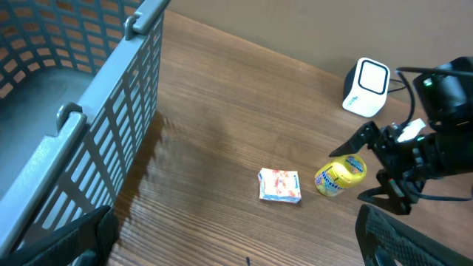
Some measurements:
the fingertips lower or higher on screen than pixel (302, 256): higher
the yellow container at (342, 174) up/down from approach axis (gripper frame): down 16.5 cm
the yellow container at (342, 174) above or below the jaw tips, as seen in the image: above
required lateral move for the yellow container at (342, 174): right
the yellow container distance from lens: 40.0 cm
